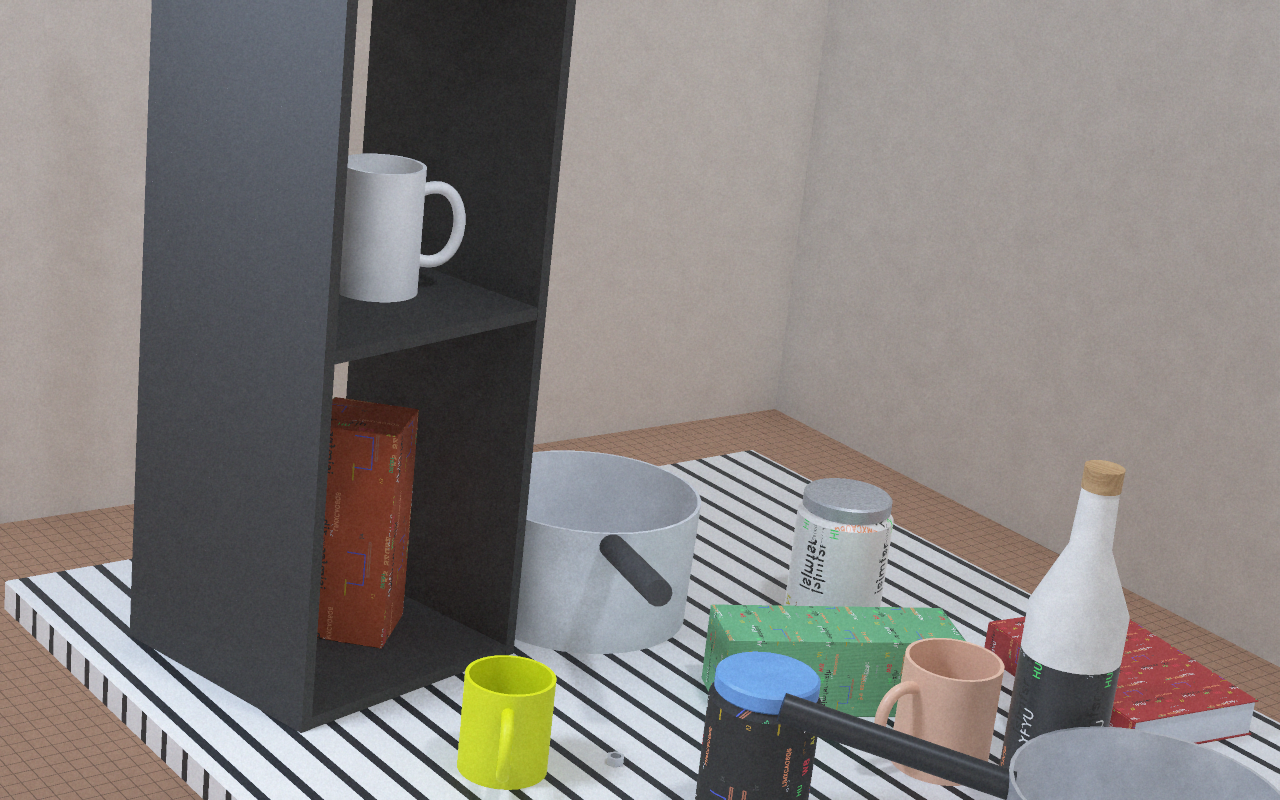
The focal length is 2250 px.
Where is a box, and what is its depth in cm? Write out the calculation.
Location: (366, 521)
Edge pixels: (357, 644), (375, 403)
Size in pixels = √((375 − 357)² + (644 − 403)²) = 242 px
Physical size ≈ 20.5 cm
Distance from the camera = focal length × physical size ÷ size in pixels = 2250 × 20.5 ÷ 242 = 190.6 cm
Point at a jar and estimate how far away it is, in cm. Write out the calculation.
Location: (840, 545)
Edge pixels: (793, 539), (888, 552)
Size in pixels = √((888 − 793)² + (552 − 539)²) = 96 px
Physical size ≈ 8.6 cm
Distance from the camera = focal length × physical size ÷ size in pixels = 2250 × 8.6 ÷ 96 = 201.6 cm
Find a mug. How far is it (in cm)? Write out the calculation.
Location: (390, 227)
Edge pixels: (399, 300), (408, 158)
Size in pixels = √((408 − 399)² + (300 − 158)²) = 142 px
Physical size ≈ 11.9 cm
Distance from the camera = focal length × physical size ÷ size in pixels = 2250 × 11.9 ÷ 142 = 188.6 cm
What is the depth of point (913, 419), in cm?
515.5
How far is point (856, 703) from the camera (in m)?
1.896
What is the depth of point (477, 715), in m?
1.707
